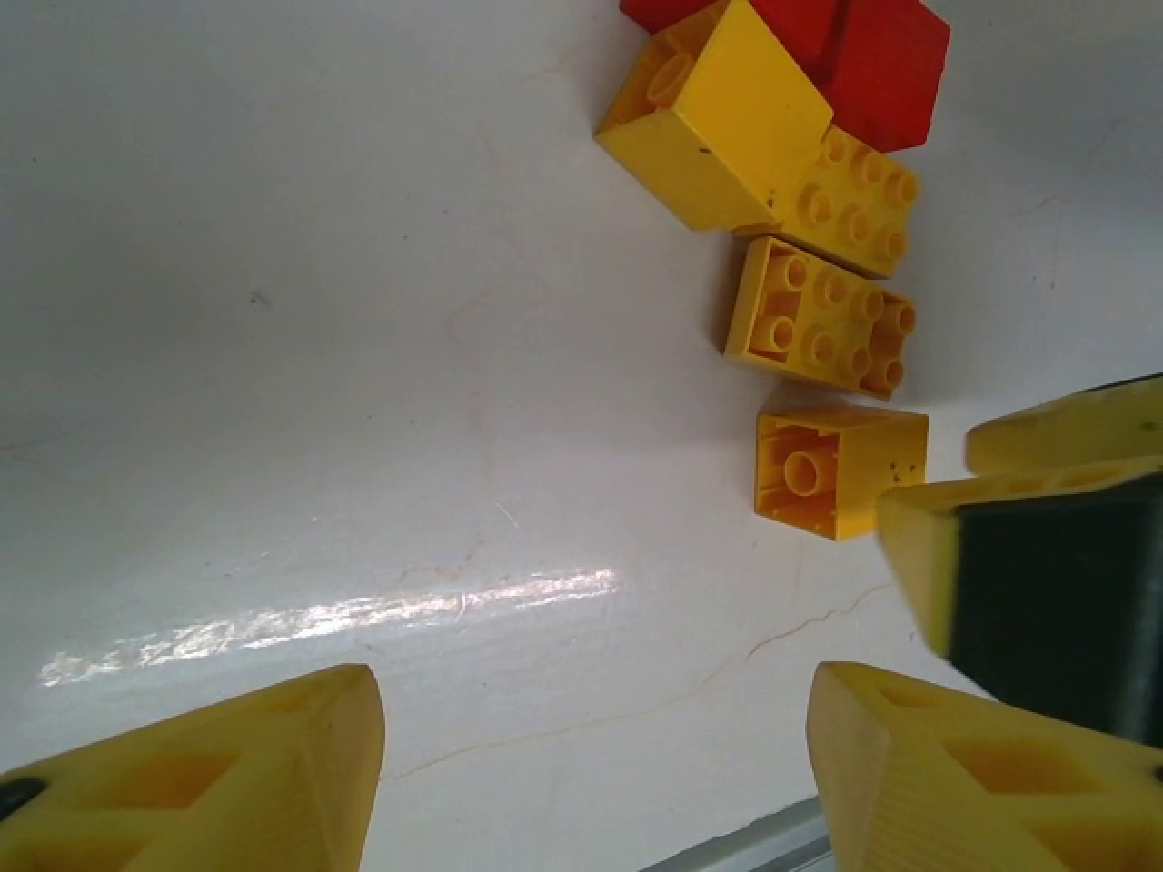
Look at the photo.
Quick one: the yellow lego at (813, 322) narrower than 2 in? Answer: yes
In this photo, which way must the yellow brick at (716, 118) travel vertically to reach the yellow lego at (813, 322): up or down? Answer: down
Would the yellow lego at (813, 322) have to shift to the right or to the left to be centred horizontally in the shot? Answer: left
